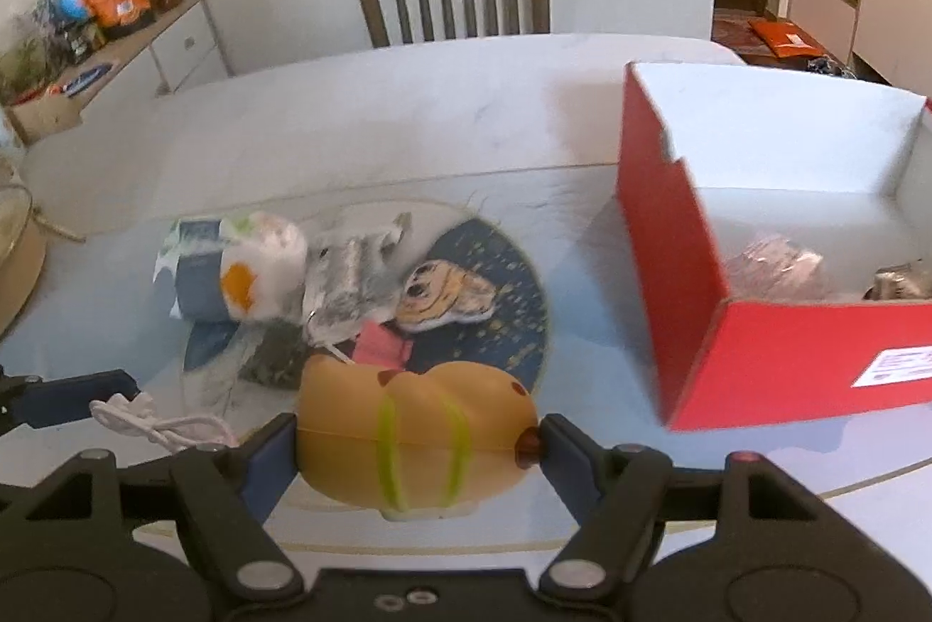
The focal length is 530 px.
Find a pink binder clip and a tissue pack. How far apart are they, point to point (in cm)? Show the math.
Pink binder clip: at (382, 344), depth: about 30.7 cm
Tissue pack: at (236, 276), depth: about 33.5 cm
Difference in the image plane: about 10.8 cm
Depth difference = 33.5 - 30.7 = 2.8 cm
Distance = sqrt(difference in the image plane^2 + depth difference^2) = sqrt(10.8^2 + 2.8^2) = 11.2 cm
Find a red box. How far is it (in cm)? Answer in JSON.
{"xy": [755, 355], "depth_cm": 19.4}
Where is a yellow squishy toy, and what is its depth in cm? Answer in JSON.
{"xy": [414, 411], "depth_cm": 12.2}
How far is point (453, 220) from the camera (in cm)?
39.3
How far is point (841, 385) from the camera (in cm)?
20.7
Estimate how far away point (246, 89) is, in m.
0.63
